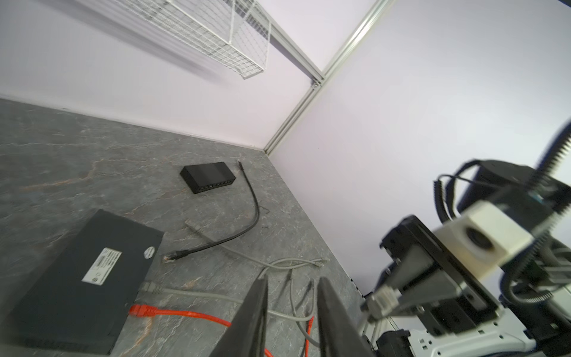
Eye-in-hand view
Prompt: Relative to the white label at <98, 273>, is a leftward gripper move in the camera view a move toward or away from it?
Response: toward

Prompt: With pixel columns counted from the left edge, is the white label at <98, 273>'s column minus the centre column negative or positive?
Response: negative

Prompt: With columns numbered from the right edge, is the column shift that would bring the red plug at <139, 310> to the centre negative or positive?
Response: negative

Prompt: Relative to the small round sticker at <149, 250>, is the camera's pointing error a rightward one?
Response: yes

